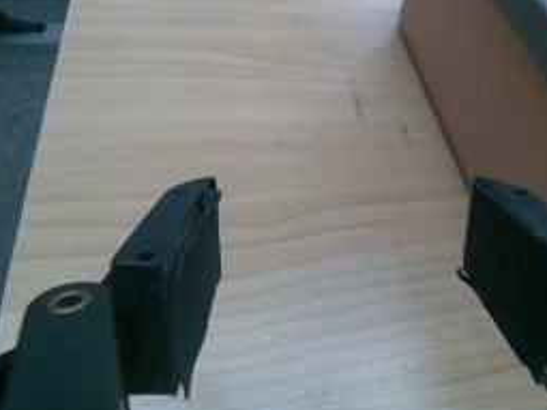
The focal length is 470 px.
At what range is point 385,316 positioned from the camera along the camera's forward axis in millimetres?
174

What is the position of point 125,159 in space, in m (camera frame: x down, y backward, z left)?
(-0.020, -0.211, 0.066)

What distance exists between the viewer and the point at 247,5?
289 millimetres

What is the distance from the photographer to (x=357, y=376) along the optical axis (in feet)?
0.53

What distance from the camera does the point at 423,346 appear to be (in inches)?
6.62

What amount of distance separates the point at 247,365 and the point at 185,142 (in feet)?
0.35

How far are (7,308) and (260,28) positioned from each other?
196 millimetres

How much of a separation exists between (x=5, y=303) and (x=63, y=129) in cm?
8.6

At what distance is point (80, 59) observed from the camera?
25.0 centimetres

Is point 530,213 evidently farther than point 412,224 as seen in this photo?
No

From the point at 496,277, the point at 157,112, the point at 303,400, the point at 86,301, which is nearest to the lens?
the point at 86,301

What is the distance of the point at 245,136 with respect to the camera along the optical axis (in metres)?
0.22

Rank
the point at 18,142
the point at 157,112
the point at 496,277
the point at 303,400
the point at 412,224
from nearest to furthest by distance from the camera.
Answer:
the point at 496,277
the point at 303,400
the point at 412,224
the point at 157,112
the point at 18,142

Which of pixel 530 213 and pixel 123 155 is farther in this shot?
pixel 123 155

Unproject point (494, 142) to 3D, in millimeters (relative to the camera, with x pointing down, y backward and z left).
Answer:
(-26, -186, -91)

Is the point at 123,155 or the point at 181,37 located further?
the point at 181,37

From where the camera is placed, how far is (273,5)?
29.1cm

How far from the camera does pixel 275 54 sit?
26.1 centimetres

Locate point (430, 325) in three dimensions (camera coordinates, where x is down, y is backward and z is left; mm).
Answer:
(45, -173, -59)

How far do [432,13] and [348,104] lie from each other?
62 millimetres

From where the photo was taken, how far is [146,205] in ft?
0.65

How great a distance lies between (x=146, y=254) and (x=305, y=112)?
17.5 centimetres

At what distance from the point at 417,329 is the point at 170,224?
12.3 centimetres
